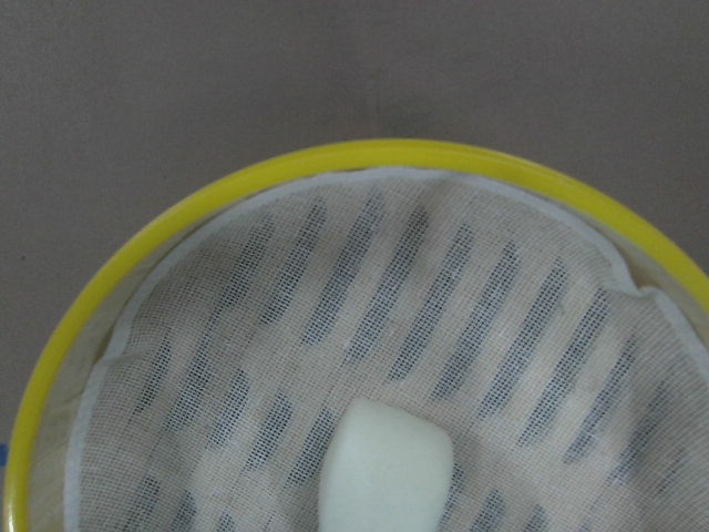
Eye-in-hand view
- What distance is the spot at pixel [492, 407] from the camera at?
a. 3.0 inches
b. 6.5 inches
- b.
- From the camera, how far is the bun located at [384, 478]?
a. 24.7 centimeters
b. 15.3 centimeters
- b.
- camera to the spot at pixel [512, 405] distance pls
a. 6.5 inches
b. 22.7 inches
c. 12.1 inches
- a.
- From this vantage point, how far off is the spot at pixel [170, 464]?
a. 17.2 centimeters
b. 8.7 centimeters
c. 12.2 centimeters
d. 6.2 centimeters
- a.
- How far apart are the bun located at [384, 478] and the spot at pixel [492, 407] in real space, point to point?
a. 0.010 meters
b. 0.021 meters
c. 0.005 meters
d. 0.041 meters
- d.
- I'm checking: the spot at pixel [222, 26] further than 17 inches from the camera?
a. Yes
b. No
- b.
